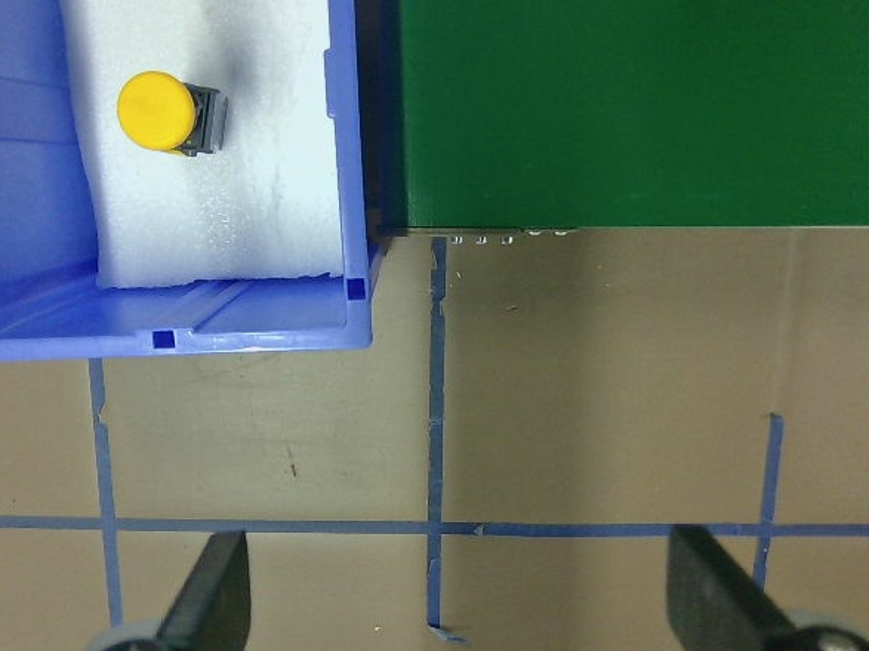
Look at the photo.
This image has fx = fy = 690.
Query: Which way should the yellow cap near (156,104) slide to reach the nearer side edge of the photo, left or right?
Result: left
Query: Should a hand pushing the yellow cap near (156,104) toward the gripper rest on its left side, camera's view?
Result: yes
